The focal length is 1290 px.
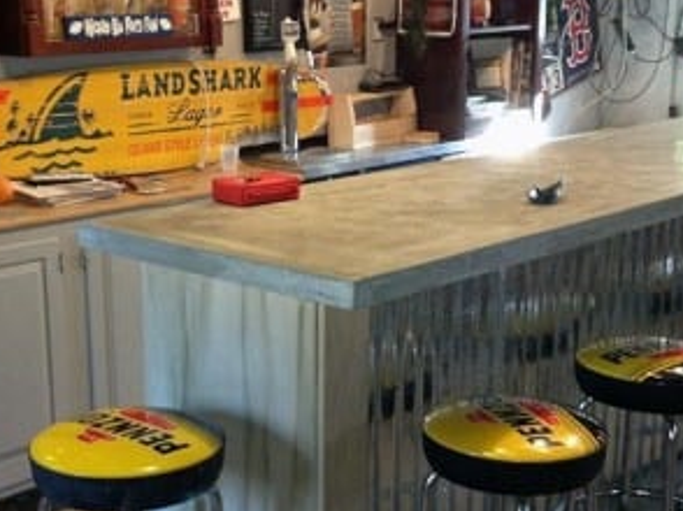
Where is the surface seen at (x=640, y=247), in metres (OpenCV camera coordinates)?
(0.76, -0.02, 3.27)

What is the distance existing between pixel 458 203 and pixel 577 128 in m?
3.45

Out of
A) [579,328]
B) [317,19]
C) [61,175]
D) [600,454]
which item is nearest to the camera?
[600,454]

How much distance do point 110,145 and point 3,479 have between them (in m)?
1.15

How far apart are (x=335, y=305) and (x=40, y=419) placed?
5.34ft

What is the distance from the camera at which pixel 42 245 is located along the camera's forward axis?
3.46m

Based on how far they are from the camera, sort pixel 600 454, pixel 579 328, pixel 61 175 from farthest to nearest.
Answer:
pixel 61 175, pixel 579 328, pixel 600 454

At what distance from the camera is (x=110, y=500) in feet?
7.09

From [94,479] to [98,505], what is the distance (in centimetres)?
5

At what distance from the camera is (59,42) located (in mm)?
3776

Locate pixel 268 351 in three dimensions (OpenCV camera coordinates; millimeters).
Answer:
(-137, 181, 2415)

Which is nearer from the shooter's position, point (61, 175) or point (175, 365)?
point (175, 365)

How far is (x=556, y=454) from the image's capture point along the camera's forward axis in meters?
2.26

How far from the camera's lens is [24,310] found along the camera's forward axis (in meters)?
3.43

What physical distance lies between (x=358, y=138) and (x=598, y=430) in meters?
2.41

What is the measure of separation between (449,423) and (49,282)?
1.49m

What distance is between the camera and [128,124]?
4120mm

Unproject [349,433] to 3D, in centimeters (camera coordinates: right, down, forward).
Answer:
(2, 33, 242)

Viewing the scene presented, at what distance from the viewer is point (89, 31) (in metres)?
3.85

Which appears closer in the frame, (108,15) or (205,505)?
(205,505)

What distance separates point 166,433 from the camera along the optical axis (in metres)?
2.32

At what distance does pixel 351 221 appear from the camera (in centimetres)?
259

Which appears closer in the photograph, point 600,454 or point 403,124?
point 600,454
